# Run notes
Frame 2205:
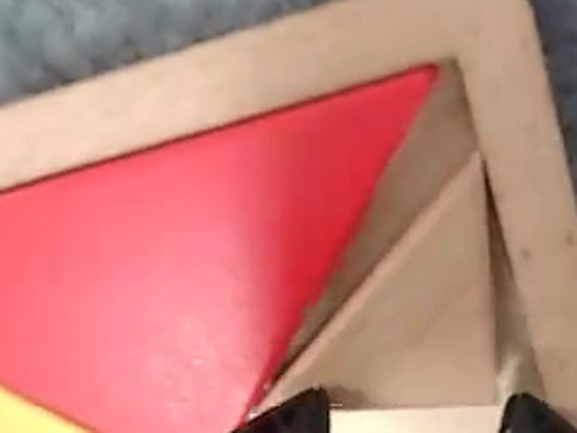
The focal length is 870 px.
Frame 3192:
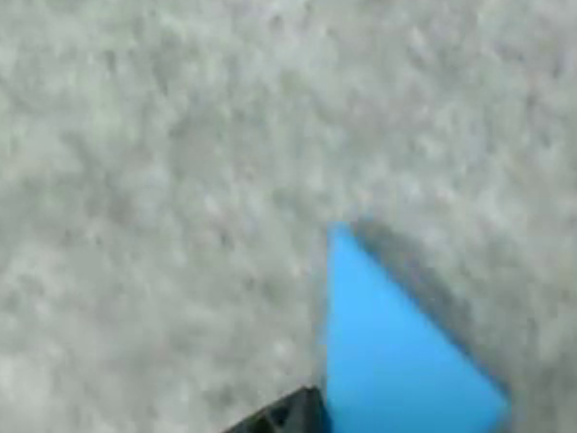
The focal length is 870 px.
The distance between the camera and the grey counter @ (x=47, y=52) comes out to 5 inches.
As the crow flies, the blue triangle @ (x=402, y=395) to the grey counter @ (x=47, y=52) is 3 inches.
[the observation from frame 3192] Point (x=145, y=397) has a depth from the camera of 5 inches.
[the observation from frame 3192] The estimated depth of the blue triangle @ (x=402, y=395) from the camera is 5 inches.
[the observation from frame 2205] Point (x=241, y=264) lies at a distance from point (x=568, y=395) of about 2 inches.
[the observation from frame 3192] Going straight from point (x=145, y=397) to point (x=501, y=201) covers 2 inches.
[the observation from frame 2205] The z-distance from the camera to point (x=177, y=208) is 5 inches.
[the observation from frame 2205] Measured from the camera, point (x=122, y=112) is 5 inches away.
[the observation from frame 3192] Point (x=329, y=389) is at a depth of 5 inches.
